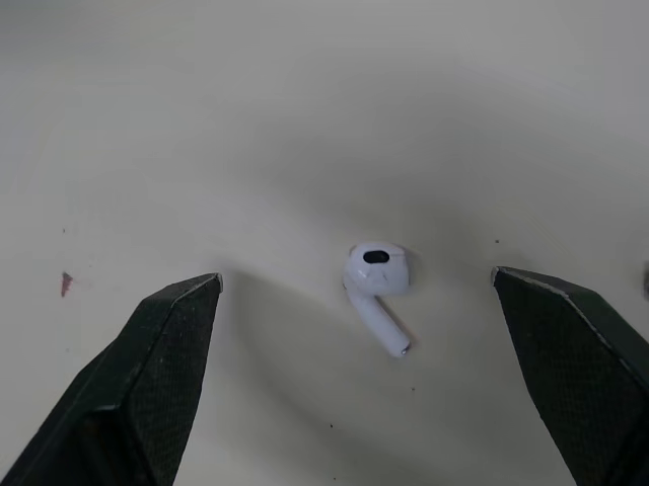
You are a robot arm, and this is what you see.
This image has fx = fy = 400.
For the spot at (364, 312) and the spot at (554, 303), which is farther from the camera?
spot at (364, 312)
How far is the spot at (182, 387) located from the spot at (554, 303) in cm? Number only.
7.3
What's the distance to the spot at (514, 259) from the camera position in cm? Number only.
11.5
